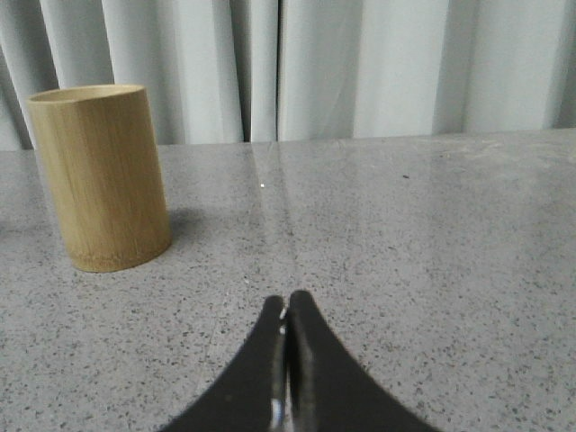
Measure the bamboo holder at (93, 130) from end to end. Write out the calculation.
Real size ≈ 14.6 cm
Edges: (84, 87), (119, 269)
Apparent size = sqrt((119 - 84)^2 + (269 - 87)^2) = 185 px
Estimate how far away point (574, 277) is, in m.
0.30
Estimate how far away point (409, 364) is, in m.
0.23
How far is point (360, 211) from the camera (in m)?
0.42
